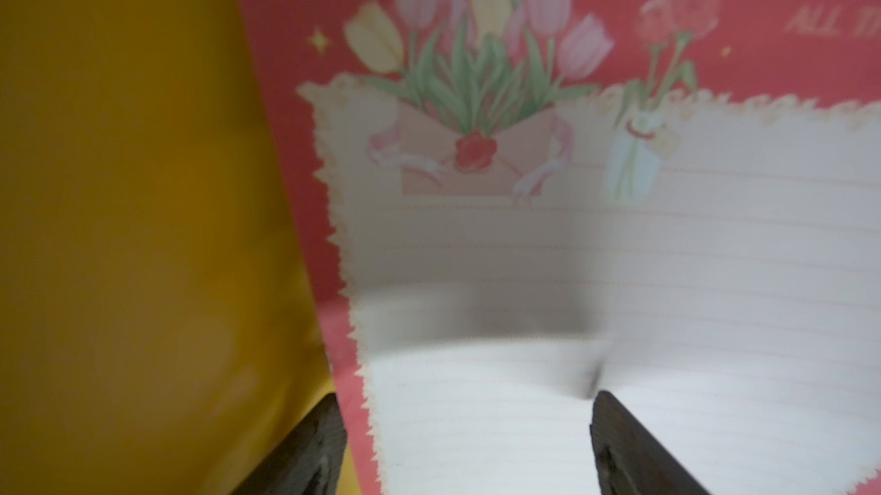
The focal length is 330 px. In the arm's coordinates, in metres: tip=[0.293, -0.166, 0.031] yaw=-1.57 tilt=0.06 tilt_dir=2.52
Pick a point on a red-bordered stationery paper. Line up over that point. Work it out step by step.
Red-bordered stationery paper: at (733, 258)
Going straight down, the gripper lands at: (467, 395)
Offset right in the image ≈ 0.058 m
Offset up in the image ≈ 0.049 m
Image right, in the arm's axes = (cos(yaw), sin(yaw)) = (cos(-1.57), sin(-1.57)) = (0.001, -1.000)
Image up, in the arm's axes = (-sin(yaw), cos(yaw)) = (1.000, 0.001)
Move = offset right × image right + offset up × image up = 0.058 × (0.001, -1.000) + 0.049 × (1.000, 0.001) = (0.049, -0.058) m
Target = tip + move = (0.293, -0.166) + (0.049, -0.058) = (0.342, -0.224) m
Length of the move = √(0.049² + (-0.058)²) = 0.076 m
Lined up already (within 0.02 m)? 0.076 ≥ 0.02, so no
